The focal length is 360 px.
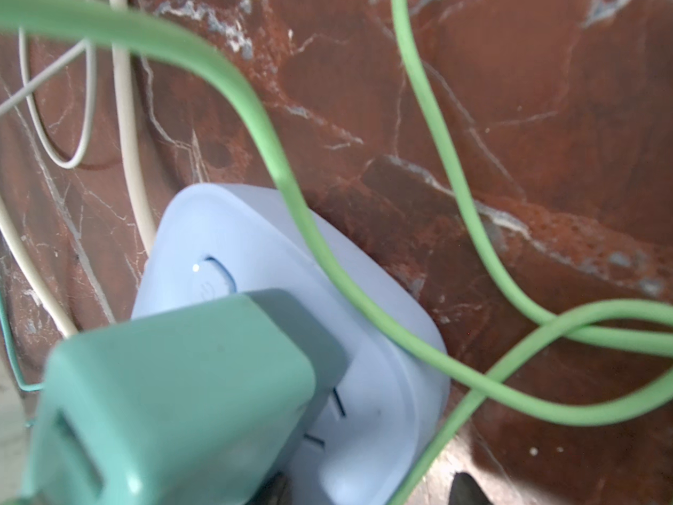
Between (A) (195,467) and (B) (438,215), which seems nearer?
(A) (195,467)

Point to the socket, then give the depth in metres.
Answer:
[355, 413], 0.080 metres

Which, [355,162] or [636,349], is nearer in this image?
[636,349]

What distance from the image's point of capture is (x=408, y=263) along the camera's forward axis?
0.341 ft

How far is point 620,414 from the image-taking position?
0.221 feet

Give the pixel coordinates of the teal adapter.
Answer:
[177, 436]

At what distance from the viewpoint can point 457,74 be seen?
0.093m

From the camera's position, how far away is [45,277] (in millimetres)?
231

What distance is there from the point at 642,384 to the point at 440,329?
0.048m

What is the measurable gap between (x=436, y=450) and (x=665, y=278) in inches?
2.49

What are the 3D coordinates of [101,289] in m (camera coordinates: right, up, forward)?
(-0.121, -0.019, 0.197)

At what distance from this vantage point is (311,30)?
0.116 m

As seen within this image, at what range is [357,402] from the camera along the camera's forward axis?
0.261 ft

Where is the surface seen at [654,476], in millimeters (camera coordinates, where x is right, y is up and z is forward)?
(74, -48, 74)

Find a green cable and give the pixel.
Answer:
(400, 492)

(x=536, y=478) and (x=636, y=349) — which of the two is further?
(x=536, y=478)

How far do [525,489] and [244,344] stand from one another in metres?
0.085

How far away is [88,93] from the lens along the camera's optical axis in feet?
0.602

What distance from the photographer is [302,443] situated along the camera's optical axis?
0.289 ft

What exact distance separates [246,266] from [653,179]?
0.095 metres
